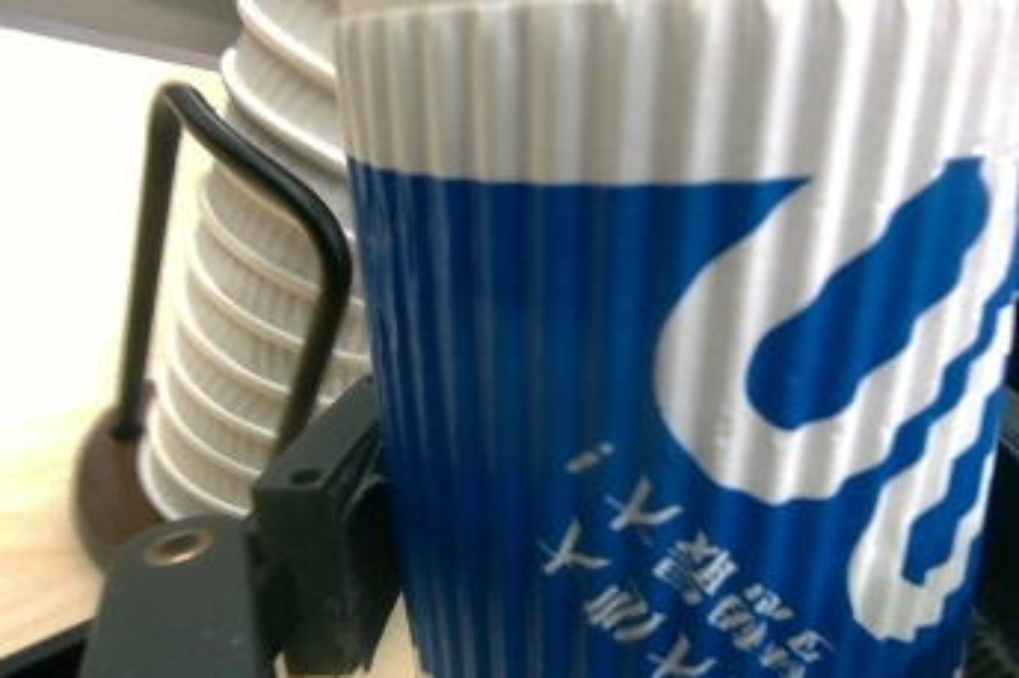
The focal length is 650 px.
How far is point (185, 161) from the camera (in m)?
0.35
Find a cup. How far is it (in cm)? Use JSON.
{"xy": [688, 368], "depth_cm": 4.8}
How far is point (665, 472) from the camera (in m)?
0.05
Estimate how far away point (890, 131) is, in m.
0.04
